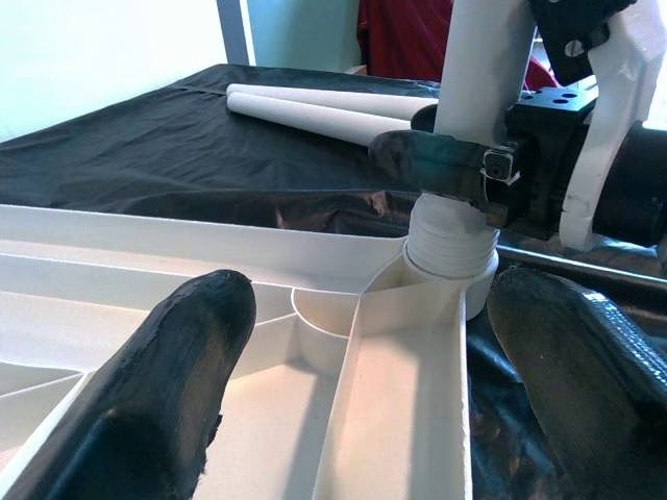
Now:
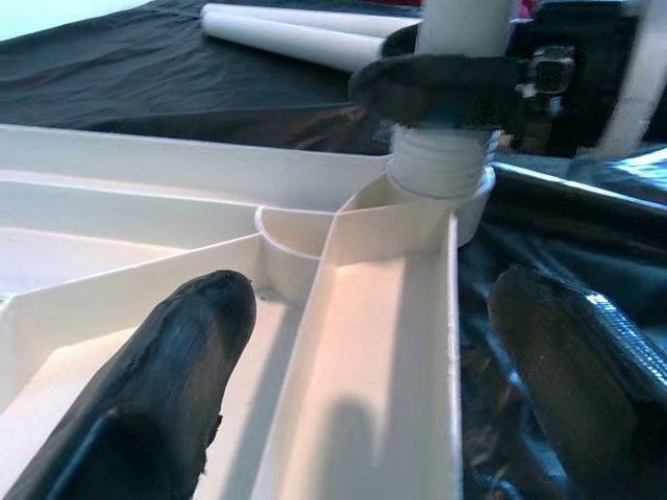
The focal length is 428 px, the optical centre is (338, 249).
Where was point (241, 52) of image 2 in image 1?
[265, 128]
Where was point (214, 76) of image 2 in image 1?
[242, 152]
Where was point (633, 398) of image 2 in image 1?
on the gripper
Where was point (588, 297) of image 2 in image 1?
on the gripper
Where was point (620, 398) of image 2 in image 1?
on the gripper
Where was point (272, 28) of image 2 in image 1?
[294, 107]
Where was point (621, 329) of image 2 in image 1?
on the gripper
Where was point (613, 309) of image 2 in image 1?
on the gripper
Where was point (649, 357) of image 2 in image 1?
on the gripper
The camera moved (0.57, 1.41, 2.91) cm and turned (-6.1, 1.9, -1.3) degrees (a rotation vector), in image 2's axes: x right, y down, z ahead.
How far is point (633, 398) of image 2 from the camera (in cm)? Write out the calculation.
In image 1: it moves with the camera, so can't triangulate
Estimated depth: about 5.9 cm
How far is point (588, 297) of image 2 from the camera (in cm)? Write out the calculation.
In image 1: it moves with the camera, so can't triangulate
Estimated depth: about 7.5 cm
